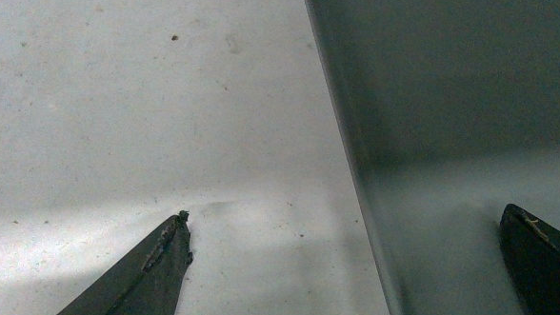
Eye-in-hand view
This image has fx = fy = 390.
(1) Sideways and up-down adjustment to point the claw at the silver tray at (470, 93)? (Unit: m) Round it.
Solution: Right: 0.05 metres, then up: 0.02 metres.
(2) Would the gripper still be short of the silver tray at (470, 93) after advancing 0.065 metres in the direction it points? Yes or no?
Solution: No.
